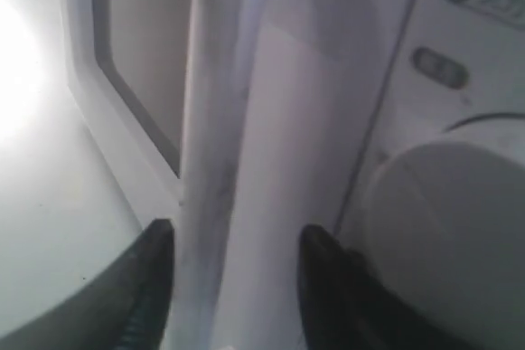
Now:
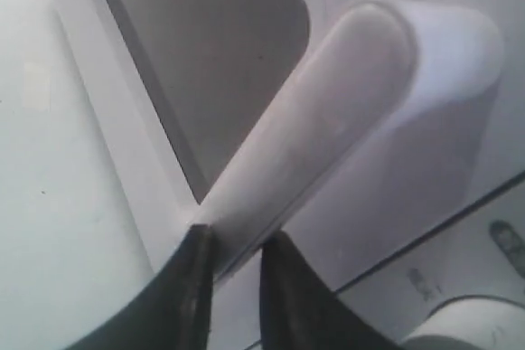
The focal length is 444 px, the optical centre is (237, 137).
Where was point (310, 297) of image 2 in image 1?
on the gripper
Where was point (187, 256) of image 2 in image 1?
on the gripper
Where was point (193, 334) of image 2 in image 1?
on the gripper
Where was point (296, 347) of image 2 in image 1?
on the gripper
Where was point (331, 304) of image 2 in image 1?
on the gripper
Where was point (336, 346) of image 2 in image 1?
on the gripper
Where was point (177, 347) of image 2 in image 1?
on the gripper
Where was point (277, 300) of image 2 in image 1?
on the gripper
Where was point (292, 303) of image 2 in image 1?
on the gripper
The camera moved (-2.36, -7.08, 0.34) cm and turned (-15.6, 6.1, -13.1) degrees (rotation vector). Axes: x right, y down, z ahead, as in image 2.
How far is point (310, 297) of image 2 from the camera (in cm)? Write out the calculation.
Same point in image 1: it moves with the camera, so can't triangulate
Depth by eye ≈ 8.1 cm
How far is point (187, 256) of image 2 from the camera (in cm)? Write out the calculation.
Same point in image 1: it moves with the camera, so can't triangulate
Depth by eye ≈ 9.4 cm
